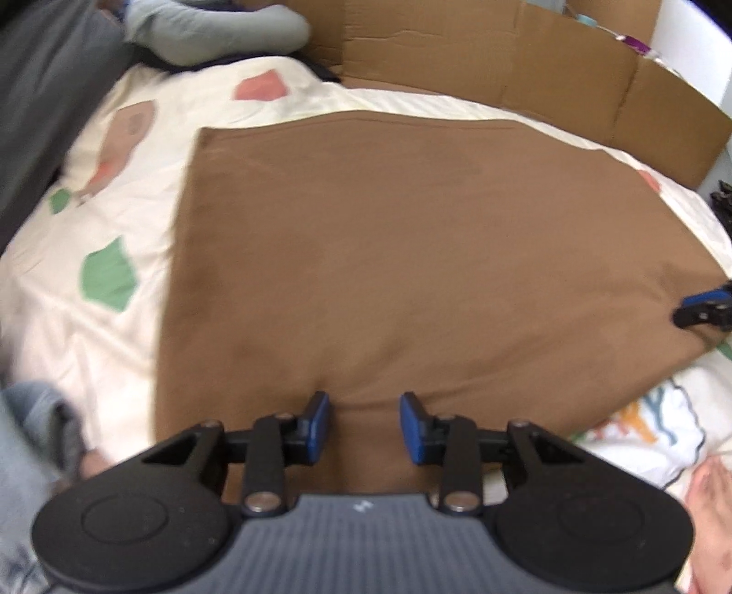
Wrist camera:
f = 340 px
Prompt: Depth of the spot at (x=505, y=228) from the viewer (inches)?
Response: 9.4 in

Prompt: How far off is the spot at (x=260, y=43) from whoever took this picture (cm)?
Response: 33.1 cm

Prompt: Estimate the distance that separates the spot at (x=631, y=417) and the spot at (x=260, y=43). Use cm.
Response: 56.7 cm

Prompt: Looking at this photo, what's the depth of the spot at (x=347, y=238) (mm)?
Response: 220 mm

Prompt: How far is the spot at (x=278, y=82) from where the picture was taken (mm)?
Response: 327 mm

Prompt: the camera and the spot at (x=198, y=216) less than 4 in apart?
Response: no

